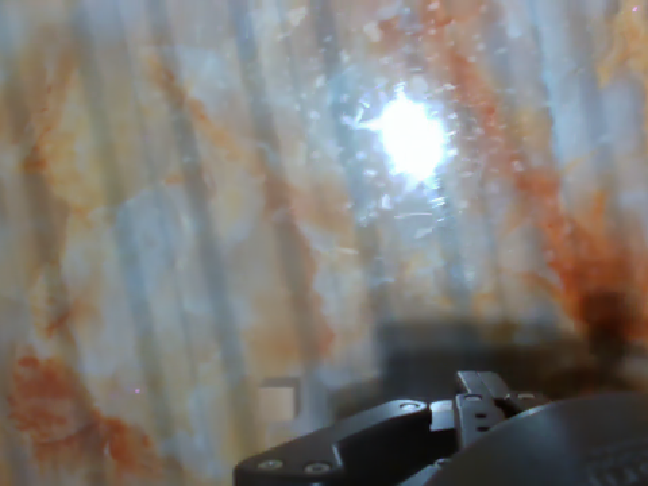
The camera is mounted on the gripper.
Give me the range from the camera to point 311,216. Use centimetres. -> Point 311,216 is at a depth of 34.9 cm.
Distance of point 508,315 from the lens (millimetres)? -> The distance between the lens and point 508,315 is 338 mm.
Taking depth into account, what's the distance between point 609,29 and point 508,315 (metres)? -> A straight line from point 609,29 to point 508,315 would be 0.168 m long.
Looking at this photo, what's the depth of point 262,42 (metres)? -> In this image, the depth of point 262,42 is roughly 0.348 m.
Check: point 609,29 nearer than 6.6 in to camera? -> Nope
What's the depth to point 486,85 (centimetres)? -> The distance from the camera to point 486,85 is 33.5 cm.
